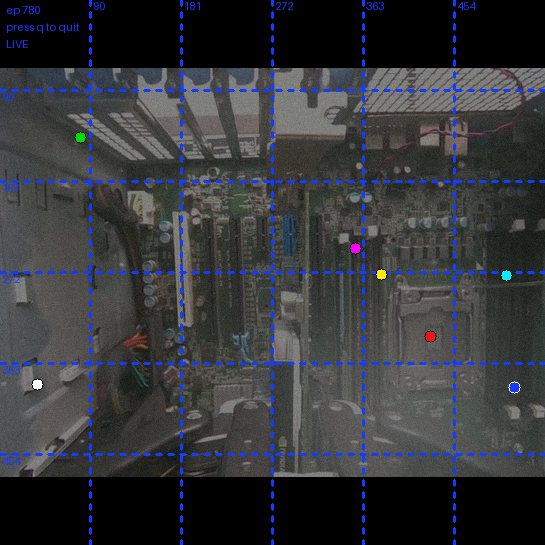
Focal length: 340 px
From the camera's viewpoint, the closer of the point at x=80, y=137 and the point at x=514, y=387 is the point at x=80, y=137.
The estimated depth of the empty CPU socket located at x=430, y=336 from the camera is 27 centimetres.
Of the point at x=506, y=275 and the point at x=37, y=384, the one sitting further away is the point at x=506, y=275.
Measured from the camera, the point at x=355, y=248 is 26 centimetres away.
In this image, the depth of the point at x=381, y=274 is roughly 26 centimetres.
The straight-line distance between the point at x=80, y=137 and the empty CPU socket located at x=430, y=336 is 28 centimetres.
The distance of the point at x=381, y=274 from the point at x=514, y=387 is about 15 centimetres.
